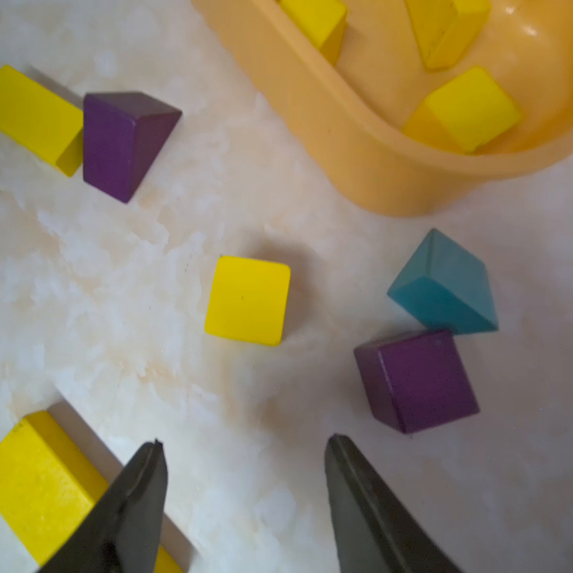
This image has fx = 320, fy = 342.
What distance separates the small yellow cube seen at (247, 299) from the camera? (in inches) 5.0 in
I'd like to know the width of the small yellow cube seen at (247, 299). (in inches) 1.2 in
